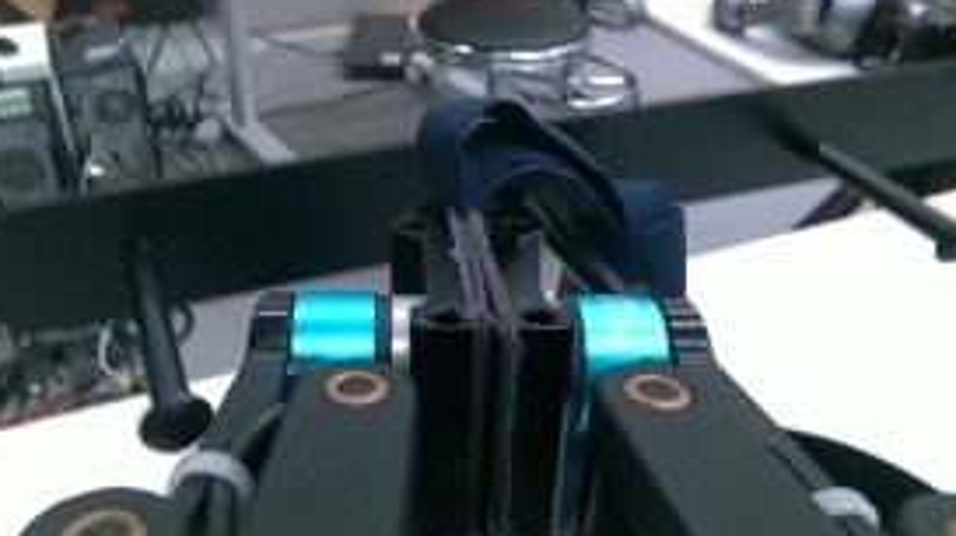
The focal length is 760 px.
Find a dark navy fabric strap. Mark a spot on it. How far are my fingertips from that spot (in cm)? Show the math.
Where the fingertips would meet: at (450, 285), depth ≈ 11.4 cm
Dark navy fabric strap: at (492, 148), depth ≈ 11.4 cm
Forward = object depth - fingertip depth = 11.4 - 11.4 = 0.0 cm
Right of the fingertips ≈ 0.6 cm
Down from the fingertips ≈ -2.0 cm
Distance = sqrt(forward^2 + right^2 + down^2) = sqrt(0.0^2 + 0.6^2 + (-2.0)^2) = 2.1 cm
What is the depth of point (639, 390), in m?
0.07
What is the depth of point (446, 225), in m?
0.11
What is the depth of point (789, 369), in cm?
35.6
